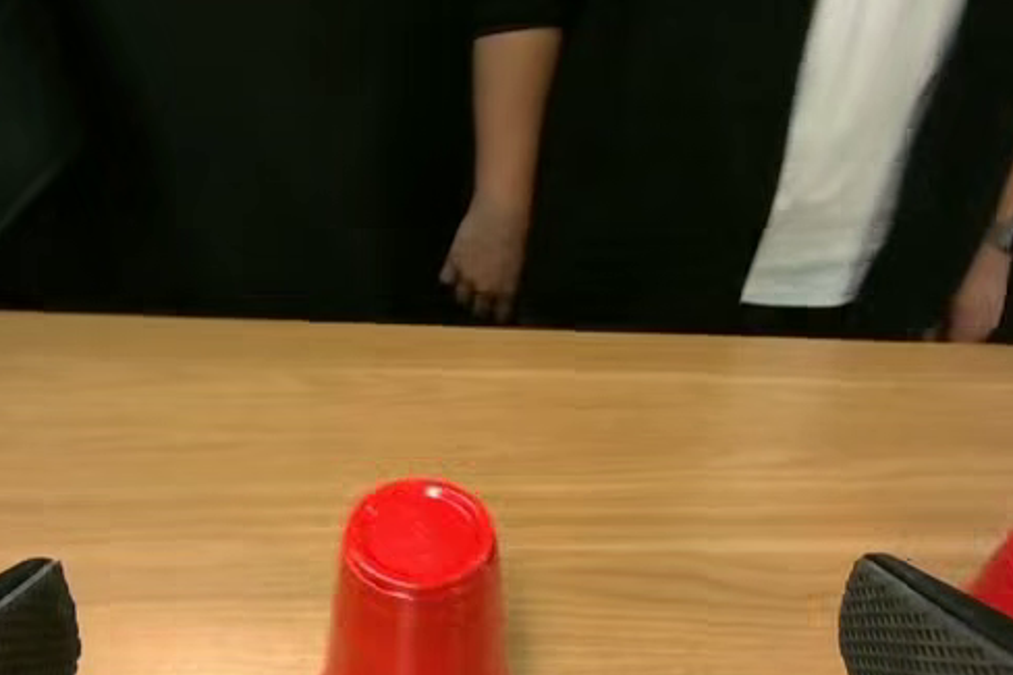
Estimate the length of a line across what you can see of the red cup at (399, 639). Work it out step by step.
Real span: about 7.2 cm
Edge pixels: (331, 639), (503, 639)
Apparent span = 503 - 331 = 172 px
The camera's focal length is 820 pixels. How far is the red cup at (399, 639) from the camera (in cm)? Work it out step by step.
Distance = focal length * real span / apparent span = 820 * 7.2 / 172 = 34.3 cm
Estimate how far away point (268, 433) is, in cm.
54.9
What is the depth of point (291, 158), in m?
0.74
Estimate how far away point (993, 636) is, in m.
0.07
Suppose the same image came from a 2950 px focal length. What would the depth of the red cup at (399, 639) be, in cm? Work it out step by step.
Distance = focal length * real span / apparent span = 2950 * 7.2 / 172 = 123.5 cm
